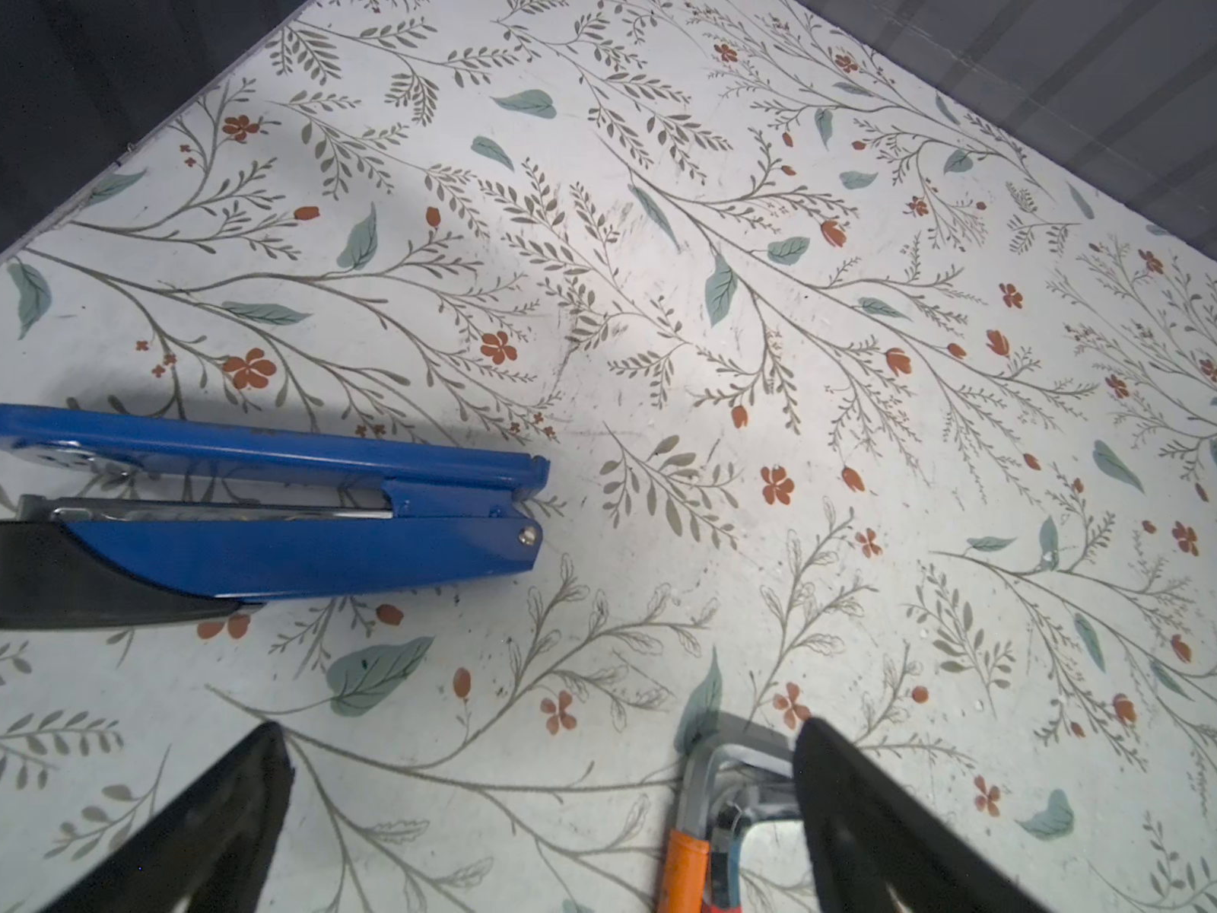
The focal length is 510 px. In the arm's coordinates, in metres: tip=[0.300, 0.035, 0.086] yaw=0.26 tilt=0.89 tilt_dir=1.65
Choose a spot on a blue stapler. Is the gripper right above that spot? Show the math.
Blue stapler: at (90, 562)
Where the gripper would land: (484, 727)
Offset right in the image ≈ -0.105 m
Offset up in the image ≈ 0.038 m
Image right, in the arm's axes = (cos(yaw), sin(yaw)) = (cos(0.26), sin(0.26)) = (0.966, 0.257)
Image up, in the arm's axes = (-sin(yaw), cos(yaw)) = (-0.257, 0.966)
Move = offset right · image right + offset up · image up = -0.105 · (0.966, 0.257) + 0.038 · (-0.257, 0.966) = (-0.111, 0.010) m
New position = tip + move = (0.300, 0.035) + (-0.111, 0.010) = (0.189, 0.045) m
Distance to move = √((-0.111)² + 0.010²) = 0.111 m
Lined up (within 0.02 m)? 0.111 ≥ 0.02, so no
